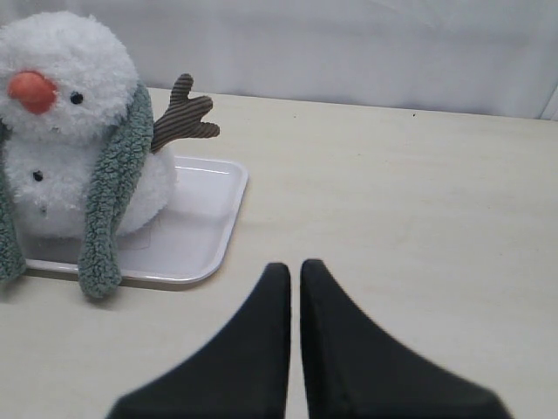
Q1. what depth is pixel <35, 358> at
1) 14.2 centimeters
2) 29.5 centimeters
3) 6.9 centimeters
A1. 2) 29.5 centimeters

Q2. Work out how far pixel <166, 251> is from the camera's viewpoint.
1) 26.2 centimeters
2) 56.9 centimeters
3) 38.6 centimeters
A2. 3) 38.6 centimeters

Q3. Given pixel <278, 383> and pixel <463, 74>, return the one closer to the camera.
1) pixel <278, 383>
2) pixel <463, 74>
A3. 1) pixel <278, 383>

Q4. is pixel <505, 365> further away than 50 centimeters from cam
1) Yes
2) No
A4. 2) No

